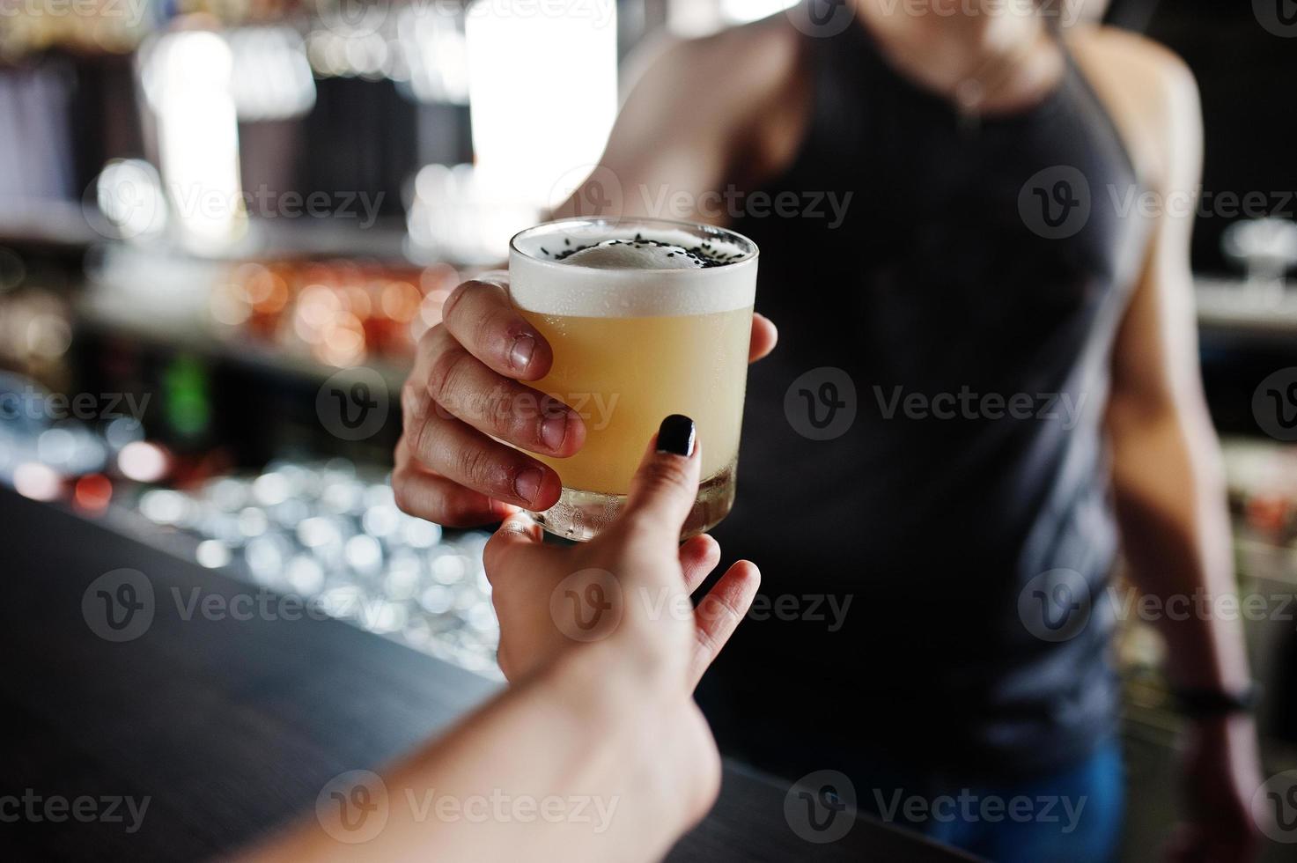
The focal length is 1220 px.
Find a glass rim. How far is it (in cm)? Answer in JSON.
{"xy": [649, 224], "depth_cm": 50.1}
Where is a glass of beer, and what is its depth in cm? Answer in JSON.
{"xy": [638, 350], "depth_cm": 42.6}
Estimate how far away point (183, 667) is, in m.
0.563
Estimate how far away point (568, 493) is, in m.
0.459
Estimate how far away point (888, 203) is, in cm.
74.4
